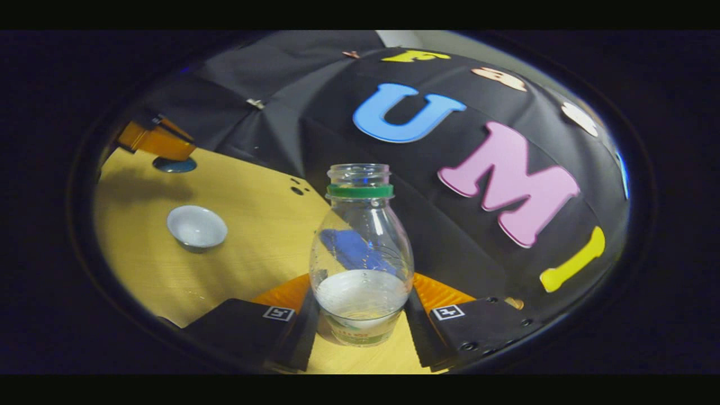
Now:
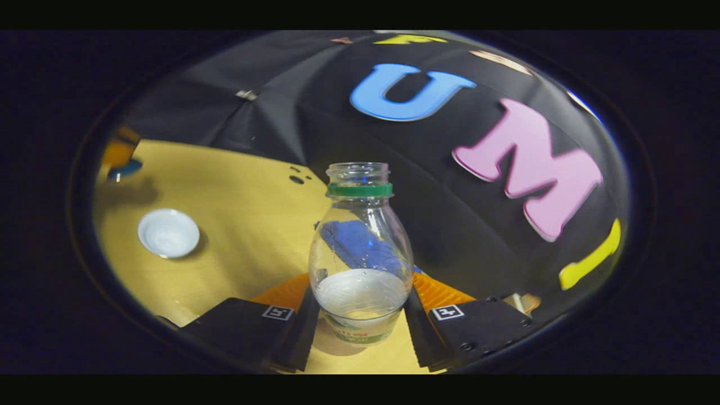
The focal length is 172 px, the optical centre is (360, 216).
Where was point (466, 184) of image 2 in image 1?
[449, 199]
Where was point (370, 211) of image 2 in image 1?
moved
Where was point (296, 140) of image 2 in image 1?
[297, 153]
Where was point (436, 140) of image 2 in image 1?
[425, 160]
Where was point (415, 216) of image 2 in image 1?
[403, 227]
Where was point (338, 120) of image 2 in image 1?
[339, 137]
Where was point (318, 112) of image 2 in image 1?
[321, 128]
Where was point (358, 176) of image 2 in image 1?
moved
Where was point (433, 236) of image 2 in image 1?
[419, 244]
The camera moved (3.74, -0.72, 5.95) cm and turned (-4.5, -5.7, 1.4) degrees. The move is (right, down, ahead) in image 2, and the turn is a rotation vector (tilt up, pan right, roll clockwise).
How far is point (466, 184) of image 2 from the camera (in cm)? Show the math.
Match in image 1: (449, 199)
Lens distortion: too large to triangulate
Depth ≈ 33.8 cm
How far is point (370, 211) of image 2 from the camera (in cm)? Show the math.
Match in image 1: it moved, so can't triangulate
Depth ≈ 9.2 cm
